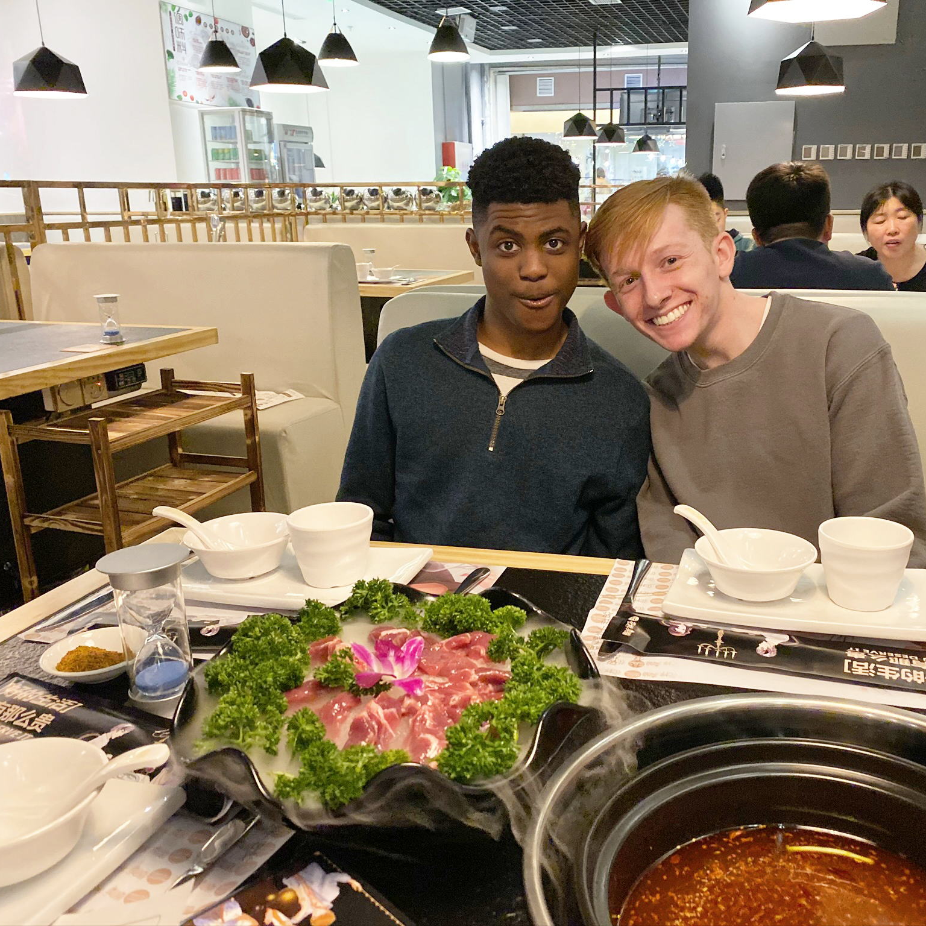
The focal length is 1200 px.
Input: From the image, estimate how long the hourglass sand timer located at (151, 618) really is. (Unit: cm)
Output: about 13.3 cm
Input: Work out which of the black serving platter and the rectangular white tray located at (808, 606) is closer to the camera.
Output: the black serving platter
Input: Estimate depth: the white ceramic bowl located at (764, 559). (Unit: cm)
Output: about 117.5 cm
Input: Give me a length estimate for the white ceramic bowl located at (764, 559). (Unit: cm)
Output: about 10.5 cm
